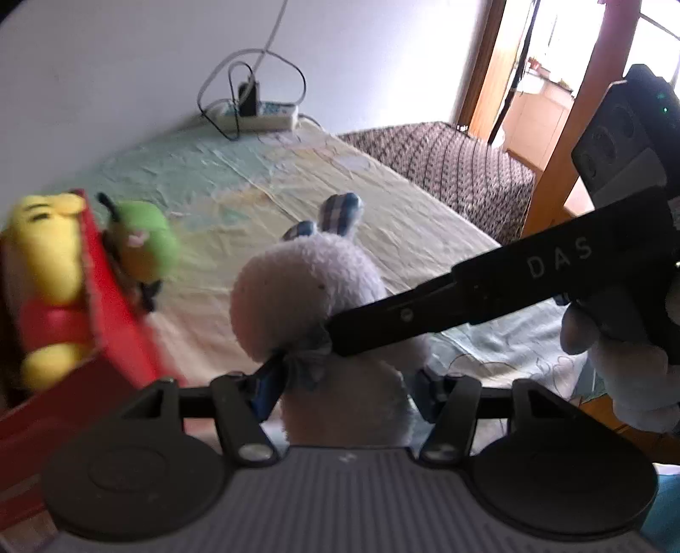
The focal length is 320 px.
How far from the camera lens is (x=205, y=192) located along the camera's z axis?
412 mm

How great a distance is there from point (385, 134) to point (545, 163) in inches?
70.20

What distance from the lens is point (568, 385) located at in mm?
271

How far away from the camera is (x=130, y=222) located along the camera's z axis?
235mm

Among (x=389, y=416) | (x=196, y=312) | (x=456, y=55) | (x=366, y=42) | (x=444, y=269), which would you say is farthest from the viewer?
(x=456, y=55)

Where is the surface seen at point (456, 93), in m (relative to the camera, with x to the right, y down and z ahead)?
(0.450, -0.806, 1.108)

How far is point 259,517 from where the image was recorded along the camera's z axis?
41mm

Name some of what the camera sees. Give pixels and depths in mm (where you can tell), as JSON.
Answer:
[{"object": "white plush rabbit", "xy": [306, 289], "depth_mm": 123}, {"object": "brown patterned blanket", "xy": [451, 162], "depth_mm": 880}, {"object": "green plush", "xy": [145, 243], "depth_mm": 224}, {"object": "yellow bear plush", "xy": [47, 272]}, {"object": "red box", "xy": [115, 306]}]

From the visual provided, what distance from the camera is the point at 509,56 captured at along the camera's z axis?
1.054 metres

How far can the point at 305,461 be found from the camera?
57mm

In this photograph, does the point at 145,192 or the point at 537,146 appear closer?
the point at 145,192

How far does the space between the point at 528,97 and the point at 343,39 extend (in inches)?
74.08

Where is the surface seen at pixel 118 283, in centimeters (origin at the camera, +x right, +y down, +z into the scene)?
(-21.3, 0.0, 23.4)

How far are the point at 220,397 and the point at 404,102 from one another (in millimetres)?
1126

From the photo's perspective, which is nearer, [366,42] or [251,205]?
[251,205]

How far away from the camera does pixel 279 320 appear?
127mm

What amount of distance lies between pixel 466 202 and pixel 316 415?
0.727m

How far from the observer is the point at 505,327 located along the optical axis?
1.035 feet
